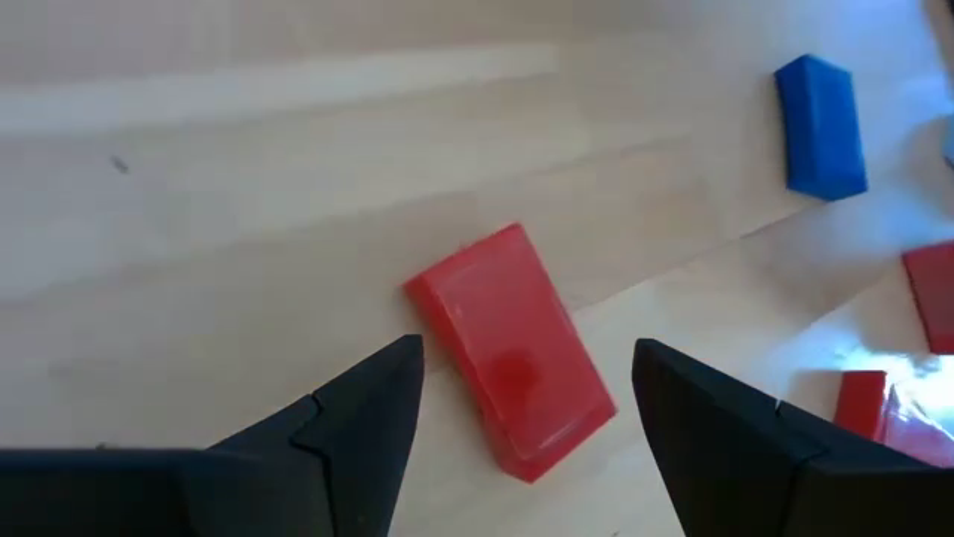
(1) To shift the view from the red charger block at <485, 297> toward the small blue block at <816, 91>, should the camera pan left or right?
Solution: right
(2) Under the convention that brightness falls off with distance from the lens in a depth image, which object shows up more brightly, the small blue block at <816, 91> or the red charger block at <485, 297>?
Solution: the red charger block
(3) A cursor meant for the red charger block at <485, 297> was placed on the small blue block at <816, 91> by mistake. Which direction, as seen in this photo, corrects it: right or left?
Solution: left
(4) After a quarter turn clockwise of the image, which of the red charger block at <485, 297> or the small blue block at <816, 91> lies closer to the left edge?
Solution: the red charger block
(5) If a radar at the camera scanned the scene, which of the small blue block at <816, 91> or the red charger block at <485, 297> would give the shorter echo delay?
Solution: the red charger block
